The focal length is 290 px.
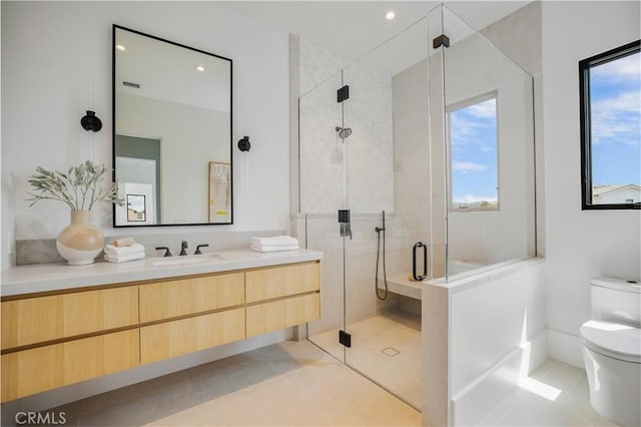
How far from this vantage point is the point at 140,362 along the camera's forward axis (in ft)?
4.95

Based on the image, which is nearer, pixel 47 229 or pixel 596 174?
pixel 47 229

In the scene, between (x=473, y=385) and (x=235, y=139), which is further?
(x=235, y=139)

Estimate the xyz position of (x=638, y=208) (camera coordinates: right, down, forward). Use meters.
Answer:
(2.09, -0.03, 1.89)

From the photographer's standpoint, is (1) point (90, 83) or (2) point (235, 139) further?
(2) point (235, 139)

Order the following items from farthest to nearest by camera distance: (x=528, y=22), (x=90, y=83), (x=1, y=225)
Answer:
(x=528, y=22) > (x=90, y=83) > (x=1, y=225)

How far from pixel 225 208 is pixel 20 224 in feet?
3.88

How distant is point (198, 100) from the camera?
225cm

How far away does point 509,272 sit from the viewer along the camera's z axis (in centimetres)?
191

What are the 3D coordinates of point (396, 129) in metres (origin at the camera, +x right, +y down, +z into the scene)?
(0.55, -0.61, 2.09)

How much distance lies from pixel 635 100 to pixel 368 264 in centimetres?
213

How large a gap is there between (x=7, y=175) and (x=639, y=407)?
11.8 feet

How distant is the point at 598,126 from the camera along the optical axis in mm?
2076

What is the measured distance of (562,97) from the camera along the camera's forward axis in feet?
7.26

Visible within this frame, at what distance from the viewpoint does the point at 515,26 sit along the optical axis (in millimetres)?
2451

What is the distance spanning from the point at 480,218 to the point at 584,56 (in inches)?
57.8

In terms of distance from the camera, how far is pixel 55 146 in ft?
5.78

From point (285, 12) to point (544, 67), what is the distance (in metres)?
2.14

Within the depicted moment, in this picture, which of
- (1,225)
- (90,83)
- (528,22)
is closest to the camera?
(1,225)

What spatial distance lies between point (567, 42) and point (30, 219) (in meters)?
3.83

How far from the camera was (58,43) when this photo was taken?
5.82ft

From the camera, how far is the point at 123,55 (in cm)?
196

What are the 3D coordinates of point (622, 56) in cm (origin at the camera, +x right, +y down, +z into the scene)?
(208, -108, 199)
